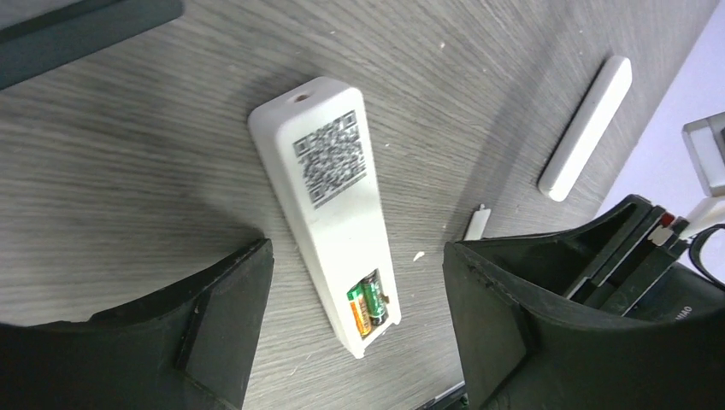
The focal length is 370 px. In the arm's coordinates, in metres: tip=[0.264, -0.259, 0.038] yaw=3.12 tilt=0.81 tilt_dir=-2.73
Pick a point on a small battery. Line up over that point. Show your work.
Small battery: pixel (358, 307)
Going straight down, the gripper lands at: (344, 244)
Offset right in the image ≈ 0.009 m
Offset up in the image ≈ -0.045 m
Image right, in the arm's axes = (cos(yaw), sin(yaw)) = (cos(3.12), sin(3.12)) = (-1.000, 0.022)
Image up, in the arm's axes = (-sin(yaw), cos(yaw)) = (-0.022, -1.000)
Move = offset right * image right + offset up * image up = 0.009 * (-1.000, 0.022) + (-0.045) * (-0.022, -1.000) = (-0.008, 0.045) m
New position = tip + move = (0.264, -0.259) + (-0.008, 0.045) = (0.256, -0.214) m
Distance to move = sqrt((-0.008)^2 + 0.045^2) = 0.046 m
Lined up before the move (within 0.02 m)? 0.046 >= 0.02, so no
